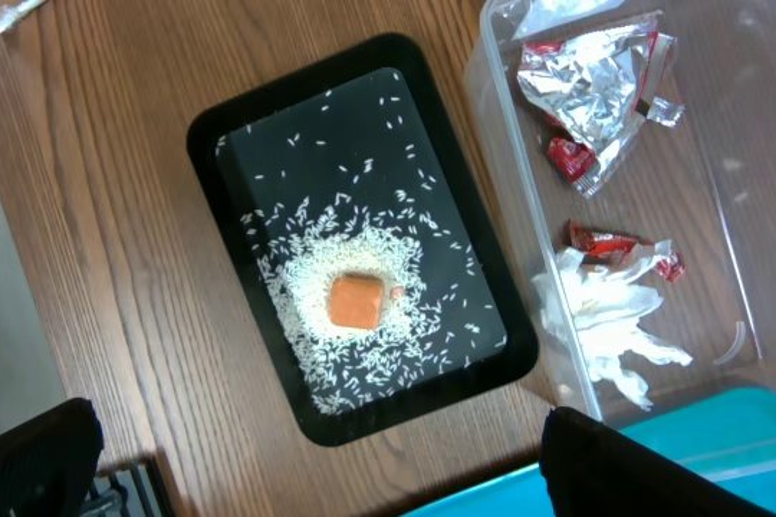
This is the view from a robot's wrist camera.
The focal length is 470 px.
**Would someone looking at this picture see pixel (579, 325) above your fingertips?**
Yes.

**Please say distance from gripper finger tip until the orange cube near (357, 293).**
Approximately 26.2 centimeters.

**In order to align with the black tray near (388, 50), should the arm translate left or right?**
Right.

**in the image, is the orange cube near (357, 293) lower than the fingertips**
No.

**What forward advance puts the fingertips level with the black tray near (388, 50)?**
Approximately 33.1 centimeters.

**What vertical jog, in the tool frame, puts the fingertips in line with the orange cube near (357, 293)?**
10.7 centimeters down.

